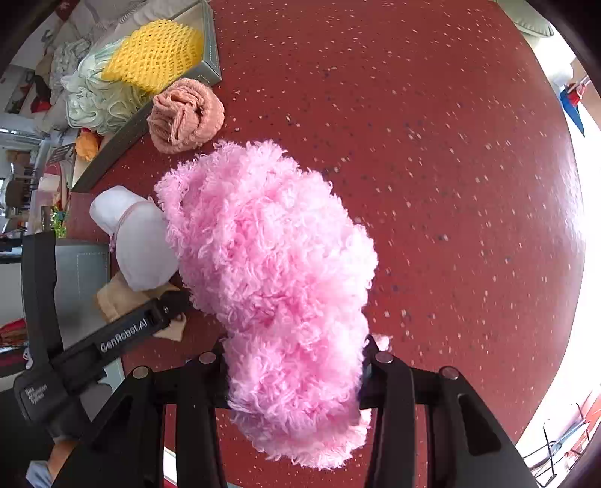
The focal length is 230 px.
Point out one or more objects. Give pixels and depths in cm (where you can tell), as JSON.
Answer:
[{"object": "yellow net sponge", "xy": [157, 53]}, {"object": "pale green puff", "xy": [93, 101]}, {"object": "red speckled table", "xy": [431, 168], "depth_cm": 13.7}, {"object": "grey tray", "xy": [210, 48]}]

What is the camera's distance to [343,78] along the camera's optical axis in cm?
14.9

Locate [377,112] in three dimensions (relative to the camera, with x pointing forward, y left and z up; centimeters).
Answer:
(14.5, -6.4, 11.1)

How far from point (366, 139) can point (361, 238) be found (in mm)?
106

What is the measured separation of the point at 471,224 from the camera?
0.130 meters

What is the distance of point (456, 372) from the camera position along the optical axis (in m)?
0.062

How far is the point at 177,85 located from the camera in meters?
0.116

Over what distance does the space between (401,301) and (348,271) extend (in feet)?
0.309

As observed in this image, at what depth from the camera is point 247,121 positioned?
173mm

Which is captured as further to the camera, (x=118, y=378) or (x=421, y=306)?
(x=118, y=378)

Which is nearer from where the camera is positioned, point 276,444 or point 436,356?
point 276,444

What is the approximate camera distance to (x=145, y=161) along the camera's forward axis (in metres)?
0.210

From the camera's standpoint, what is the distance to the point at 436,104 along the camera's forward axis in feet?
0.426

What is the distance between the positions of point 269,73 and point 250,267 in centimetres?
19.9

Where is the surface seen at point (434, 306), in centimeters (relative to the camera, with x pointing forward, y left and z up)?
(14.0, -9.9, -3.5)

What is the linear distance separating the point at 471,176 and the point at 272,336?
0.174m

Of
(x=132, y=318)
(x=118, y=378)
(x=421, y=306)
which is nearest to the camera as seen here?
(x=132, y=318)

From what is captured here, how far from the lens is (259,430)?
6.6 cm
